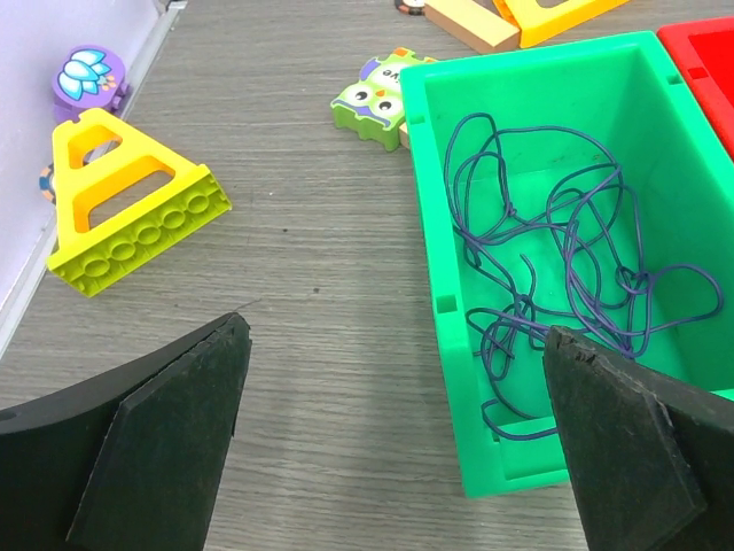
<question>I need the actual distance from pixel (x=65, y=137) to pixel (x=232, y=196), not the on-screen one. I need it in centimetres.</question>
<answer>12.5</answer>
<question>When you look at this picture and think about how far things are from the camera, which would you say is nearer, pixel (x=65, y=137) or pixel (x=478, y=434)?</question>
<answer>pixel (x=478, y=434)</answer>
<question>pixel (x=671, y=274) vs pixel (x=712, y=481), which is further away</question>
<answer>pixel (x=671, y=274)</answer>
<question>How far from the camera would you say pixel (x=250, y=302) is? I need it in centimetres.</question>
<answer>27.3</answer>
